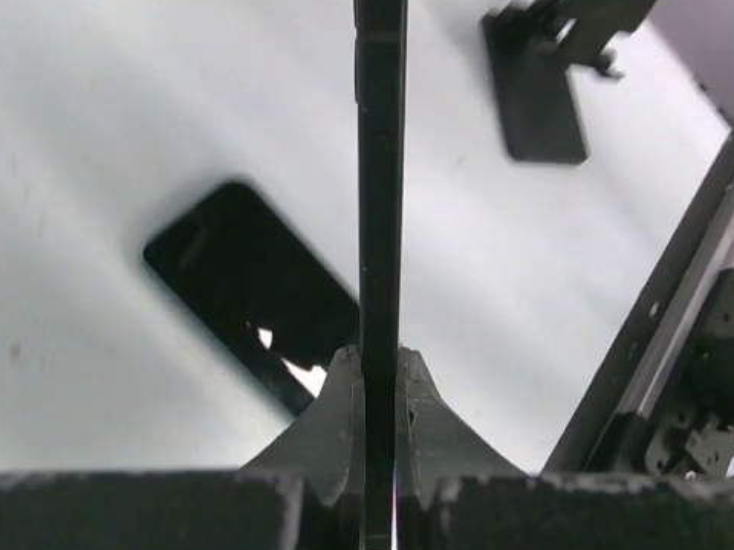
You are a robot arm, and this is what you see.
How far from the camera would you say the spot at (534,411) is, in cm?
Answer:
Somewhere near 36.0 cm.
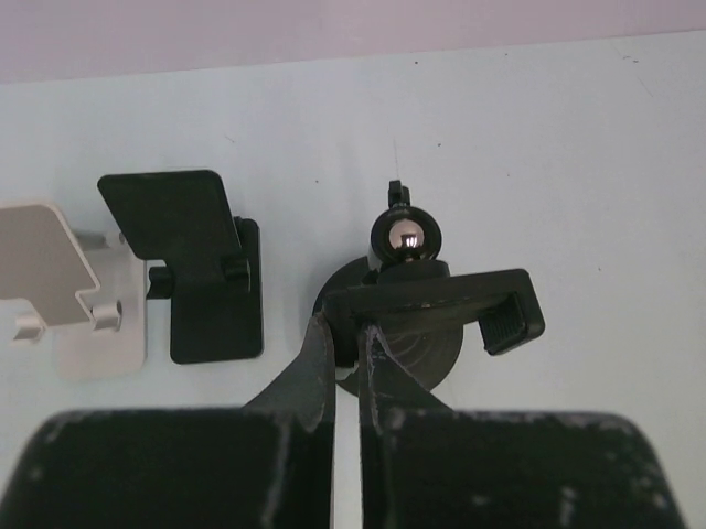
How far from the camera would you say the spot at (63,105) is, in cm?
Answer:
Somewhere near 38.1 cm.
